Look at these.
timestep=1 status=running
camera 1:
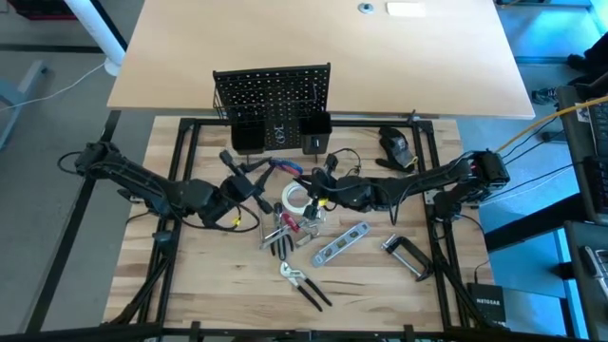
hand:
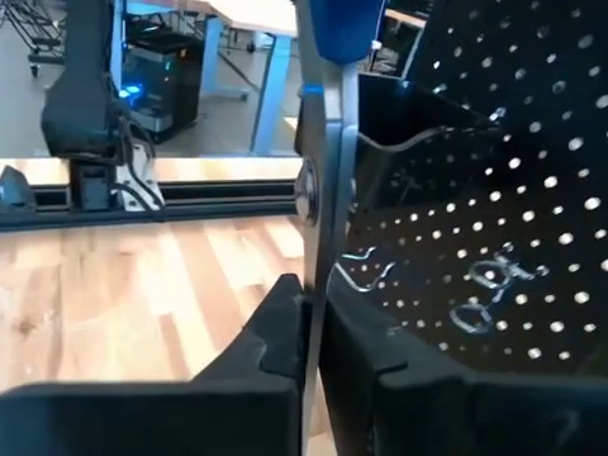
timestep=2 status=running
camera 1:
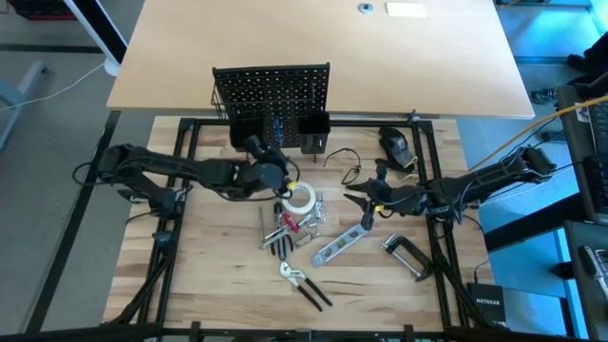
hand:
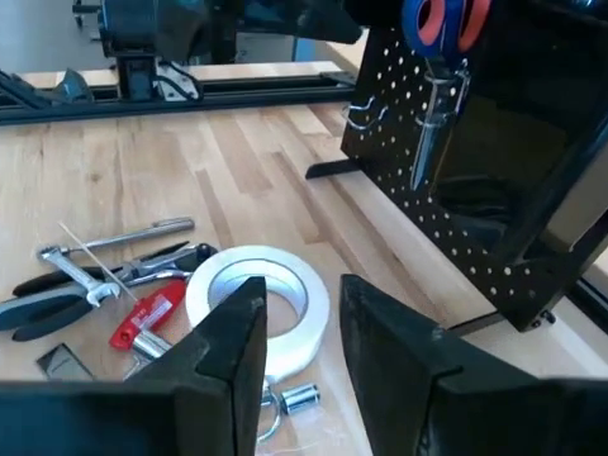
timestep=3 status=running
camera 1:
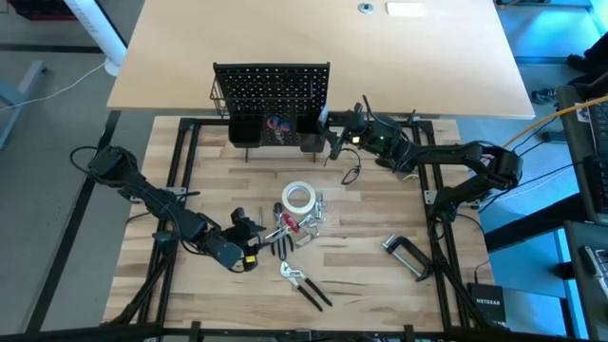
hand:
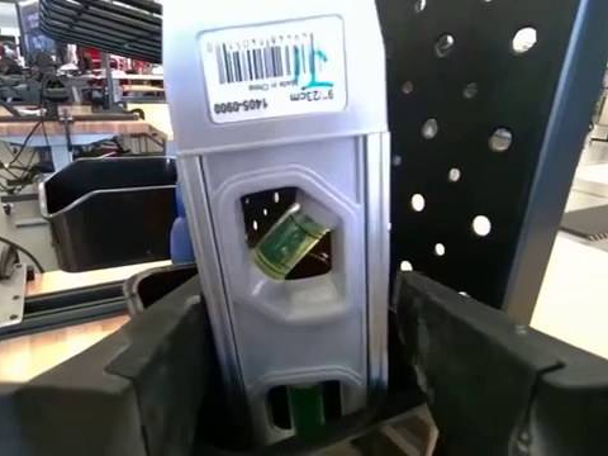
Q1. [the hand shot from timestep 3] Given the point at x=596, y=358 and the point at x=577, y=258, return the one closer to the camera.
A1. the point at x=596, y=358

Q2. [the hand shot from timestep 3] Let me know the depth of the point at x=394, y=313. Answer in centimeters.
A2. approximately 11.2cm

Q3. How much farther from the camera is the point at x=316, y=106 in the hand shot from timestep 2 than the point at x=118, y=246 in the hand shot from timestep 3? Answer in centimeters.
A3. 44.3cm

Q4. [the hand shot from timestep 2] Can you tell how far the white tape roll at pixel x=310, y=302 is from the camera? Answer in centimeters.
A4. approximately 32.0cm

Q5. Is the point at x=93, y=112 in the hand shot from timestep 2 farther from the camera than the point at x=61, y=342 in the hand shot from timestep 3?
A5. yes

